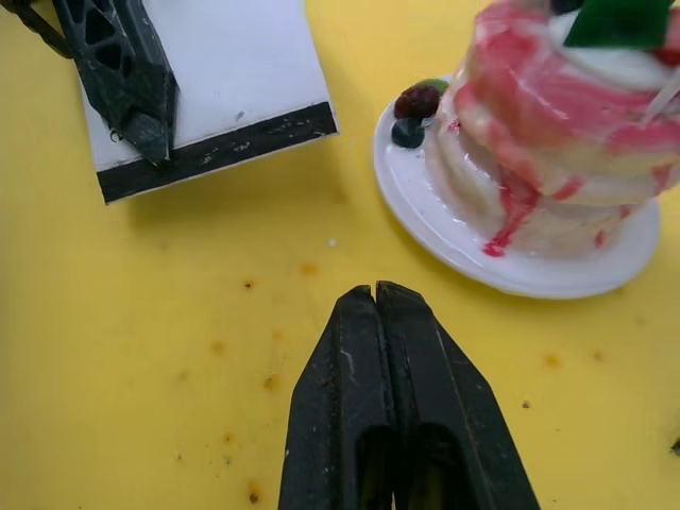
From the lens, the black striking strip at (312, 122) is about 14.6cm away.
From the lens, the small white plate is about 15.6cm away.
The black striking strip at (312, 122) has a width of 1.0cm.
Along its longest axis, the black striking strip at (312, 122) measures 8.3cm.
